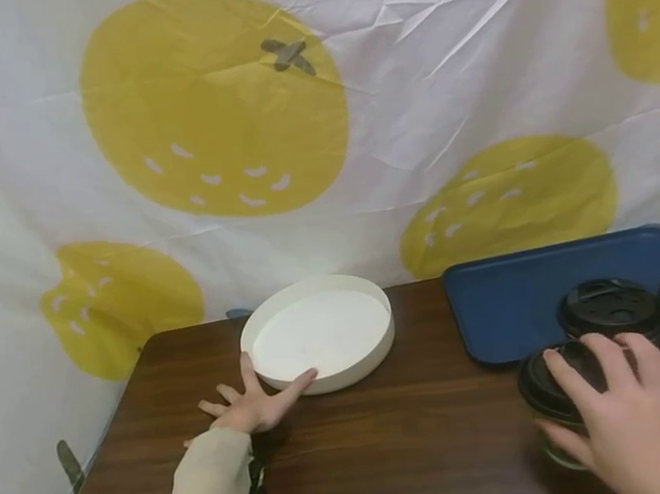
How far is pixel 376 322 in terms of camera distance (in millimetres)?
676

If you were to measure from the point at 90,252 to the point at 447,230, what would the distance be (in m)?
0.511

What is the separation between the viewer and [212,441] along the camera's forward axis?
18.71 inches

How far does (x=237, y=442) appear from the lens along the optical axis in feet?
1.572

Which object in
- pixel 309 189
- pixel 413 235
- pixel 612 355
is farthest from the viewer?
pixel 413 235

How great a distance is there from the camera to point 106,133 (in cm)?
62.7

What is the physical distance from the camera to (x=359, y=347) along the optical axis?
0.645 m

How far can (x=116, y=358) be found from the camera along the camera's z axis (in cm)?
76.1

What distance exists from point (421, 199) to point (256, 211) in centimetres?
22.2

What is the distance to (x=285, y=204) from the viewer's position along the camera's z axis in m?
0.681

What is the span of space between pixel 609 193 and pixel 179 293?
0.638m

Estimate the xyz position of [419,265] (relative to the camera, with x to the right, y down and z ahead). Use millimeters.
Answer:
(133, 31, 780)

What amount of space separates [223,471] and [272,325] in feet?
0.999

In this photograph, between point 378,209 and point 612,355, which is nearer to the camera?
point 612,355

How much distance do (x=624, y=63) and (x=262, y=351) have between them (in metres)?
0.588

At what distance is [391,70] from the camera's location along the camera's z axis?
56.8 centimetres

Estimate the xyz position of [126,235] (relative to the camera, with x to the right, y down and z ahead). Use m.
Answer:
(-0.296, -0.018, 0.704)

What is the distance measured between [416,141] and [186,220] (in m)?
0.333

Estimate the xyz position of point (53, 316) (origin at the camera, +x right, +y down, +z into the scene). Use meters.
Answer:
(-0.383, 0.106, 0.656)

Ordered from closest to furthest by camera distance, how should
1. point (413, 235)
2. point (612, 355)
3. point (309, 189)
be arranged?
1. point (612, 355)
2. point (309, 189)
3. point (413, 235)

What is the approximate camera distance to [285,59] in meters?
0.546

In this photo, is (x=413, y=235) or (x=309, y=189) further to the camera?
(x=413, y=235)
